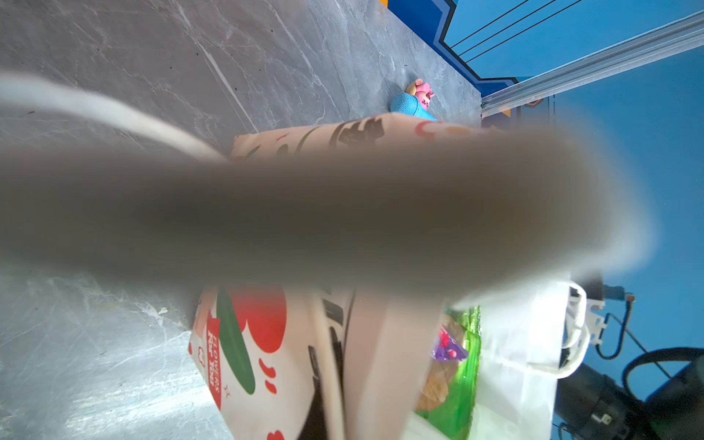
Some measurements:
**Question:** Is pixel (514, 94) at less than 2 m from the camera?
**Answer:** yes

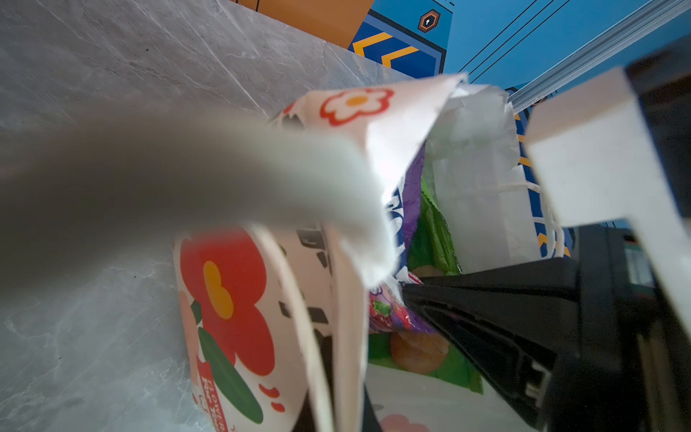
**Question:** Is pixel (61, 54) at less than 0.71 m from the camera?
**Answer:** yes

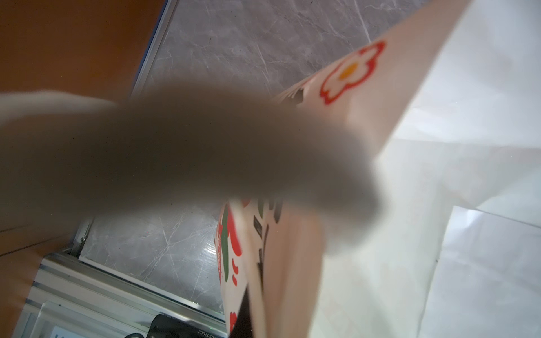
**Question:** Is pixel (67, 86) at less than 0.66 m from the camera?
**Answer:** yes

